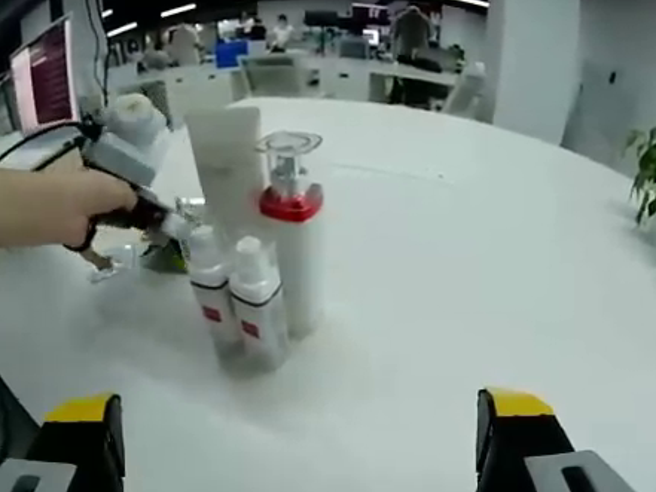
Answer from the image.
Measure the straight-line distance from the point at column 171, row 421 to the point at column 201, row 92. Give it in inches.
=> 111.7
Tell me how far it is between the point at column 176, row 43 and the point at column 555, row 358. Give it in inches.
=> 221.2
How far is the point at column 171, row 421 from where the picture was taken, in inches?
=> 7.8
